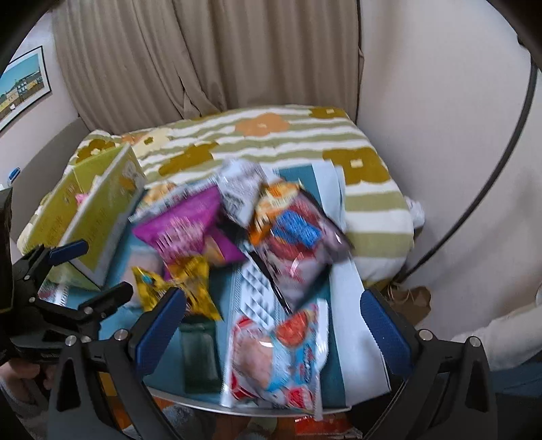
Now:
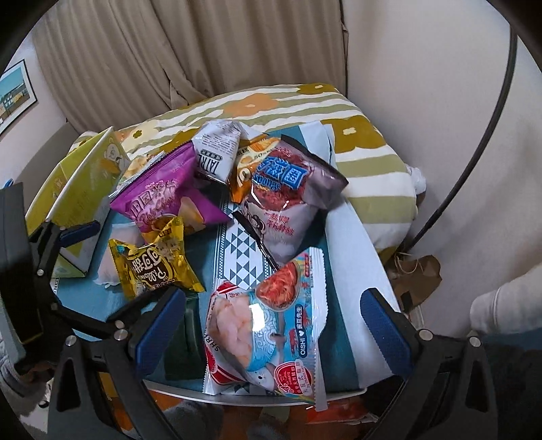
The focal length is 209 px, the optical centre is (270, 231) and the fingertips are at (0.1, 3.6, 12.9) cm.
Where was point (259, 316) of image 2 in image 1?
[278, 353]
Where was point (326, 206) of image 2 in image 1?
[333, 261]
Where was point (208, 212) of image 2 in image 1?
[228, 251]
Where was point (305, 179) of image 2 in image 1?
[319, 242]
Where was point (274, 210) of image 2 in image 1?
[289, 260]
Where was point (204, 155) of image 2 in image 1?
[228, 199]
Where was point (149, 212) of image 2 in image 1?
[177, 250]
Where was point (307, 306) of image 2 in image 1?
[312, 346]
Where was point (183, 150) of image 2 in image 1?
[208, 190]
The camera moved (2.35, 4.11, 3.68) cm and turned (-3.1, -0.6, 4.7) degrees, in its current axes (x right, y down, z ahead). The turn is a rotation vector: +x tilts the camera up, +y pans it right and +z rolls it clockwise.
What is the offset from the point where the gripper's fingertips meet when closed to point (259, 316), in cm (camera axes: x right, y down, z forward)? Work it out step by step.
In image 1: (278, 353)
Lens distortion: too large to triangulate
Estimated depth: about 12.8 cm
Right of the camera: about -0.7 cm
Down from the camera: about 5.6 cm
From the fingertips = (right, down, depth) - fingertips = (-0.7, 5.6, 12.8) - (0.1, 3.6, 12.9) = (-0.8, 2.0, -0.1) cm
Would closing now pinch that exact spot? no
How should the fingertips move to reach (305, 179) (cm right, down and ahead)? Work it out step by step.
In image 1: (319, 242)
Lens distortion: small
Corrected for the turn = (319, 242) rotated by (3.1, 0.6, -4.7) degrees = (322, 227)
Parallax in y = 227 - 179 = 48 px
Pixels from centre = 227 - 231 = -4 px
Depth = (focal length * move down - pixels from centre * move ahead) / parallax = (209 * 4.11 - (-4) * 3.68) / 48 = (858.99 - (-14.72)) / 48 = 873.71 / 48 = 18.2 cm
Right of the camera: about 3.1 cm
Down from the camera: about -4.7 cm
From the fingertips = (right, down, depth) - fingertips = (3.1, -4.7, 18.2) - (0.1, 3.6, 12.9) = (3.0, -8.3, 5.3) cm
Would closing now pinch that exact spot? no
